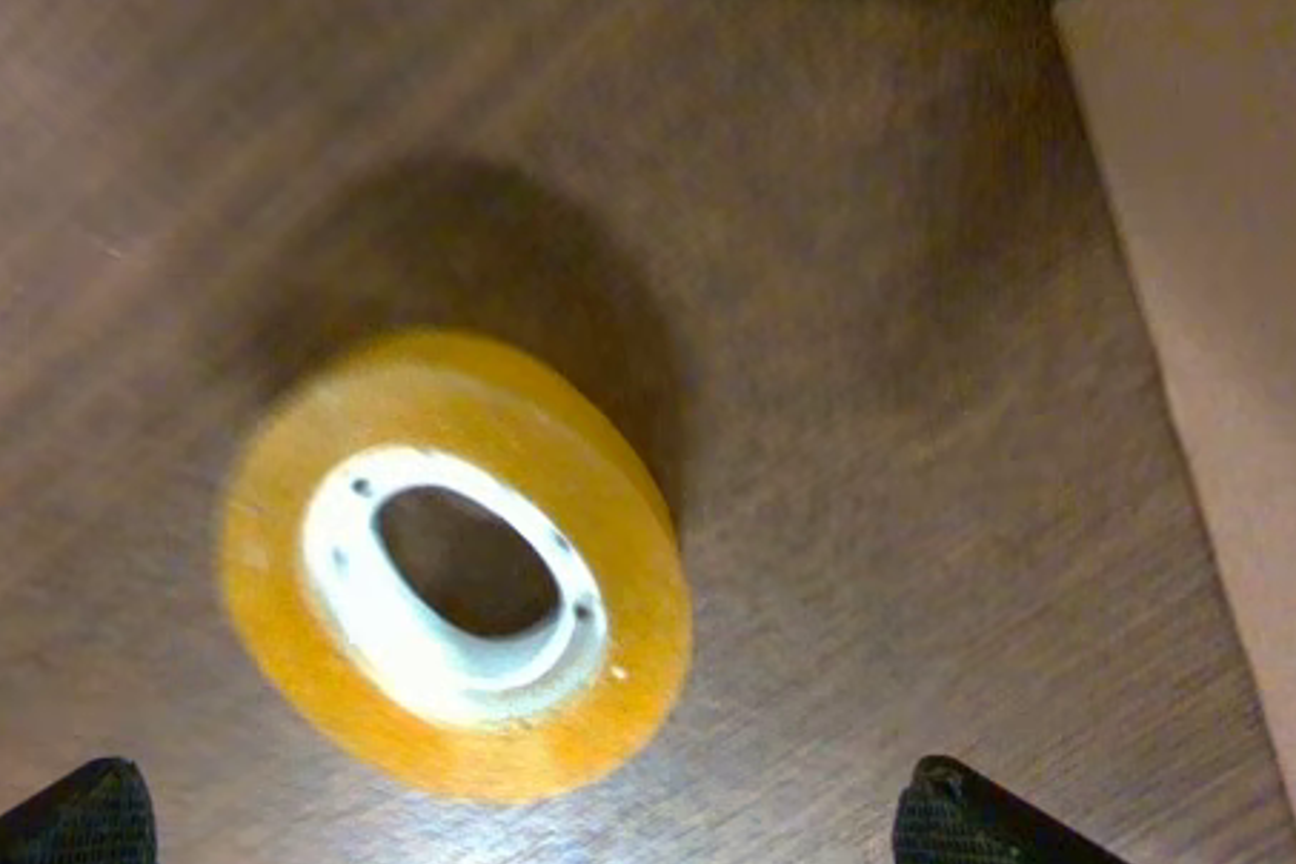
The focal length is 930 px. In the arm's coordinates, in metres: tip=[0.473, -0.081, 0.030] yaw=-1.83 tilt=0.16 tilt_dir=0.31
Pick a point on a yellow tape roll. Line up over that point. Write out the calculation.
Yellow tape roll: at (456, 562)
Spot straight below the gripper: (543, 689)
Error right in the picture: about -0.013 m
Error up in the picture: about 0.011 m
Picture right, in the arm's axes = (cos(yaw), sin(yaw)) = (cos(-1.83), sin(-1.83)) = (-0.256, -0.967)
Picture up, in the arm's axes = (-sin(yaw), cos(yaw)) = (0.967, -0.256)
Move = error right * picture right + error up * picture up = -0.013 * (-0.256, -0.967) + 0.011 * (0.967, -0.256) = (0.014, 0.010) m
New position = tip + move = (0.473, -0.081) + (0.014, 0.010) = (0.487, -0.071) m
Length of the move = sqrt(0.014^2 + 0.010^2) = 0.017 m
Lined up before the move (within 0.02 m)? 0.017 < 0.02, so yes
